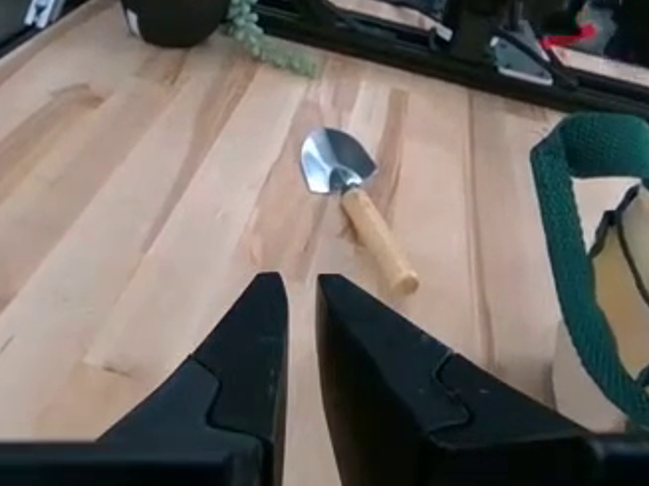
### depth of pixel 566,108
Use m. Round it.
Maybe 0.61 meters.

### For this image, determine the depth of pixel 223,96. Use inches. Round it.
It's about 20 inches away.

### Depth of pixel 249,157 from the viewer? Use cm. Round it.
About 44 centimeters.

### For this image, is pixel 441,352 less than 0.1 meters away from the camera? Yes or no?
Yes

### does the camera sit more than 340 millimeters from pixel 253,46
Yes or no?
Yes

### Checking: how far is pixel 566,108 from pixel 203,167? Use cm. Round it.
I get 36 centimeters.

